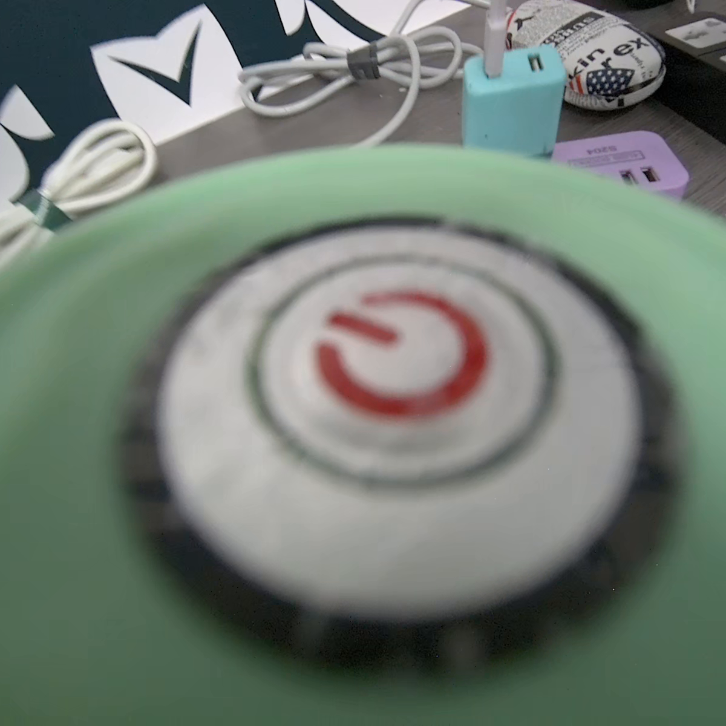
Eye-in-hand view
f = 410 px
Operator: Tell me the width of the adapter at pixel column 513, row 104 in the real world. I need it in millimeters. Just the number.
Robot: 43
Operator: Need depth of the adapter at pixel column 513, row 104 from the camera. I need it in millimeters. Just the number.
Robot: 171
